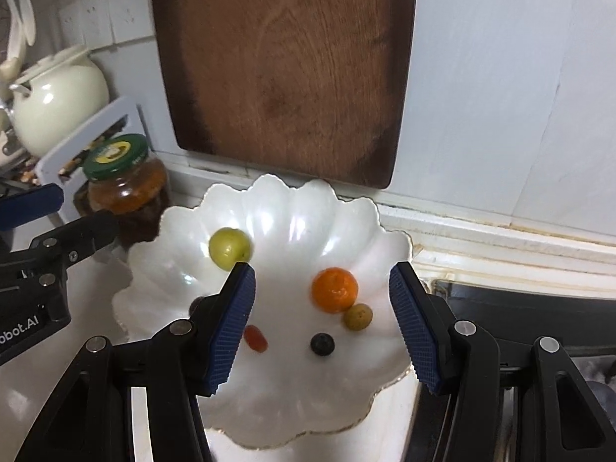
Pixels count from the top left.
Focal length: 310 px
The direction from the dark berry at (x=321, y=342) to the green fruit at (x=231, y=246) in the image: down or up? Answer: Up
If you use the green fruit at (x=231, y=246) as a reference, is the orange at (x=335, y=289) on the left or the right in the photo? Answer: Right
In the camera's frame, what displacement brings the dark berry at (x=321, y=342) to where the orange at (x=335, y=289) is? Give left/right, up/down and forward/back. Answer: Right by 1 centimetre, then up by 4 centimetres, then forward by 3 centimetres
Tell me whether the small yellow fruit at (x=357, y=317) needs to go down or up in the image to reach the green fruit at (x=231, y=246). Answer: Up
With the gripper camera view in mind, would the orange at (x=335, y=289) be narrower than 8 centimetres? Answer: Yes
